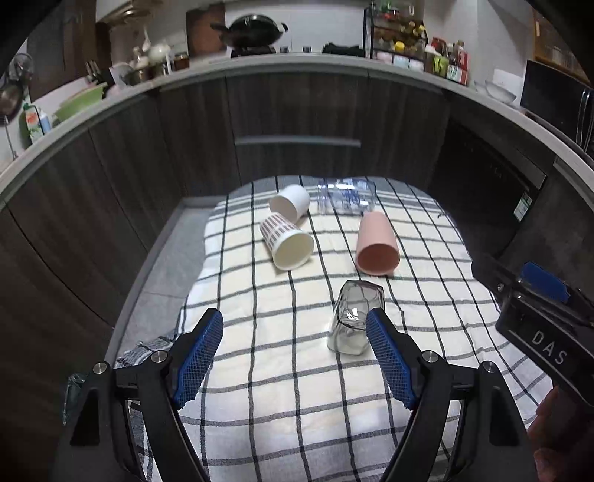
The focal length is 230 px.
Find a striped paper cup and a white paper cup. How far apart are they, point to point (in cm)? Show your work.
Striped paper cup: pixel (286, 243), depth ~ 34.7 cm
White paper cup: pixel (291, 202), depth ~ 41.8 cm
Gap in the image plane ~ 7.9 cm
Depth gap = 41.8 - 34.7 = 7.1 cm
Straight-line distance = sqrt(gap in the image plane**2 + depth gap**2) = sqrt(7.9**2 + 7.1**2) = 10.6 cm
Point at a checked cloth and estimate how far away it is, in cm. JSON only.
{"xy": [297, 371], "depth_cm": 27.1}
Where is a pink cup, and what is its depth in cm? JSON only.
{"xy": [377, 247], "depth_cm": 35.7}
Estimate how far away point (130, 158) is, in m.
0.715
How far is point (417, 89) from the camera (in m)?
0.683
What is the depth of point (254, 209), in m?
0.499
